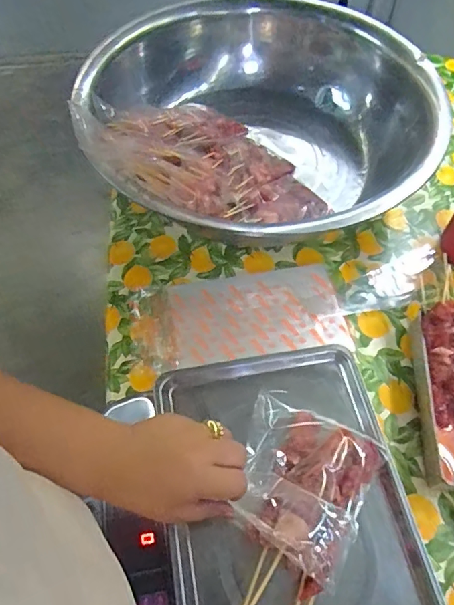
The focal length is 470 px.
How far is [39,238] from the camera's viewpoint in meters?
1.702

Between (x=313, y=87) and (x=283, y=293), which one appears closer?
(x=283, y=293)

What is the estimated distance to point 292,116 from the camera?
98.3cm

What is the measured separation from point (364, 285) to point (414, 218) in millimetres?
174

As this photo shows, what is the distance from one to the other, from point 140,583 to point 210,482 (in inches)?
6.50

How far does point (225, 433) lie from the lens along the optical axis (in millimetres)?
450

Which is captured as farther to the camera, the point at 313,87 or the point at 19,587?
the point at 313,87

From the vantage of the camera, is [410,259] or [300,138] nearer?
[410,259]

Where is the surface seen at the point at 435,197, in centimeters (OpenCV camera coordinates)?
(37.5, -19.1, 84.5)

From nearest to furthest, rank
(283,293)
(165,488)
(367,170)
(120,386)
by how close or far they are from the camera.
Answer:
(165,488), (120,386), (283,293), (367,170)

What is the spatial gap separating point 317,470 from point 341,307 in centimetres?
29.6

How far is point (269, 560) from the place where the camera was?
1.477ft

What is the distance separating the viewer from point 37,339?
1689mm

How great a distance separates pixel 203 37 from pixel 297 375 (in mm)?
650

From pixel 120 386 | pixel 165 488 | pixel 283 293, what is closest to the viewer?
pixel 165 488

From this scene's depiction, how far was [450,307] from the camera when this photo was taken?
0.636 metres

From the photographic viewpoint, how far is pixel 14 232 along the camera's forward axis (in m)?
1.718

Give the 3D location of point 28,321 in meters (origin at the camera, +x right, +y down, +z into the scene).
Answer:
(-0.739, 0.071, 1.709)

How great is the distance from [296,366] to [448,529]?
0.264 m

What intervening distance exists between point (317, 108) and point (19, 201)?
129.5 cm

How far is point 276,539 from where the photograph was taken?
0.441 meters

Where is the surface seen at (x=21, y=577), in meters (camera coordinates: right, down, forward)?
(-0.097, 0.129, 0.223)

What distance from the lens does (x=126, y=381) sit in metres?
0.655
